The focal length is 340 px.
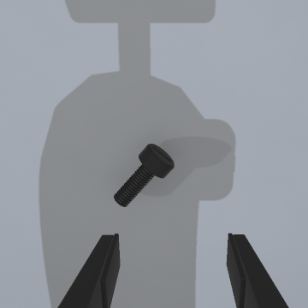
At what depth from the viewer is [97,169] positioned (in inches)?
7.93

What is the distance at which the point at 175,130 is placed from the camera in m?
0.19

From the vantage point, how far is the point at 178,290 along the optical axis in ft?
0.74

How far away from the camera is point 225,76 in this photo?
0.585 feet

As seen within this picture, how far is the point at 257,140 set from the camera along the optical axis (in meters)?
0.19

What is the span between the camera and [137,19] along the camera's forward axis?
0.17 metres

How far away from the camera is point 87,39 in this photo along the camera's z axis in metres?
0.18

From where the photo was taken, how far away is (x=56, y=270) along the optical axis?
0.23 meters

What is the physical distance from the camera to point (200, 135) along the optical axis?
0.624ft

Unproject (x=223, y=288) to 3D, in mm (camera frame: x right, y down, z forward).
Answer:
(46, 88, 223)
